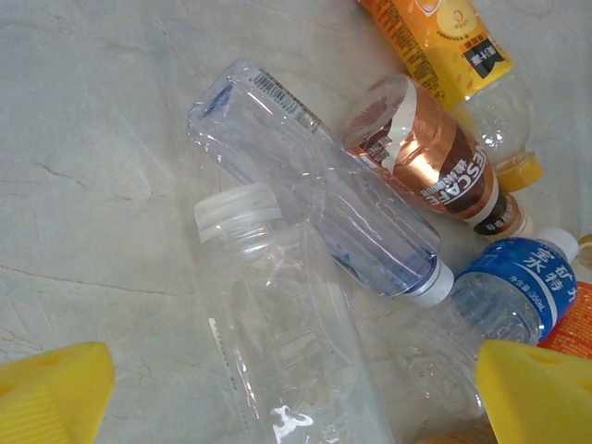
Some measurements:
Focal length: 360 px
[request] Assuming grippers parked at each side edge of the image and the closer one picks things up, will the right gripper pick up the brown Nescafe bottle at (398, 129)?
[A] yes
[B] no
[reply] [A]
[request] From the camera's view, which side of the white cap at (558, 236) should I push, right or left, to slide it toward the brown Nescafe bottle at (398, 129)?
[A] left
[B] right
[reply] [B]
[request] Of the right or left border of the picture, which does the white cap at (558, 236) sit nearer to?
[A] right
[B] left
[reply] [A]
